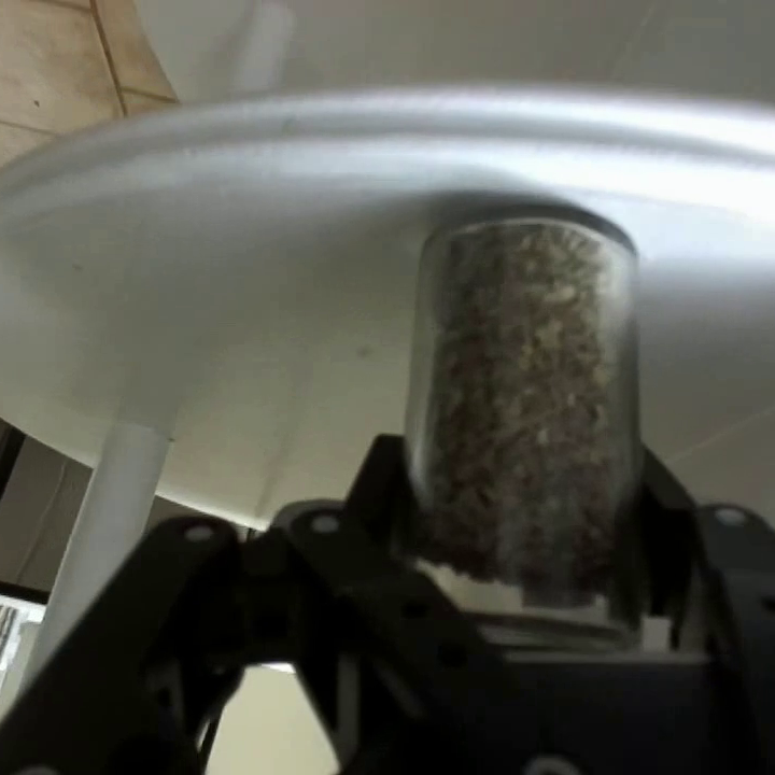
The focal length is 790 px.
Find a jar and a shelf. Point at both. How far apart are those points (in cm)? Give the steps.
Jar: pixel (534, 397), depth ≈ 13.7 cm
Shelf: pixel (198, 323), depth ≈ 23.6 cm
Difference in the image plane ≈ 8.1 cm
Depth difference = 23.6 − 13.7 = 9.9 cm
Total distance = √(difference in the image plane² + depth difference²) = √(8.1² + 9.9²) = 12.8 cm
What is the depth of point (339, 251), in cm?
18.1
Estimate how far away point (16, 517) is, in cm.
255.5
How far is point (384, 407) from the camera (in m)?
0.275
